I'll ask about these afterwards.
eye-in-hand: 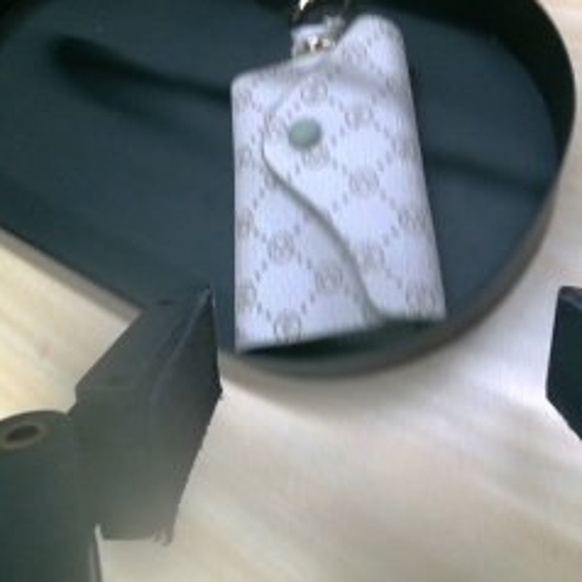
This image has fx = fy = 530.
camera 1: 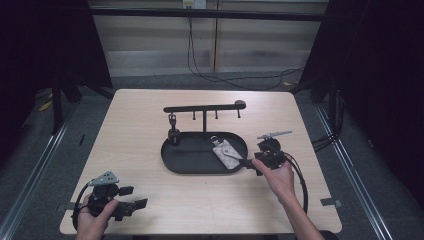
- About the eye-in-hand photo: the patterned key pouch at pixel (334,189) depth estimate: 6.1in
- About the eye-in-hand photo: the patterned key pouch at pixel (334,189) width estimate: 2.3in
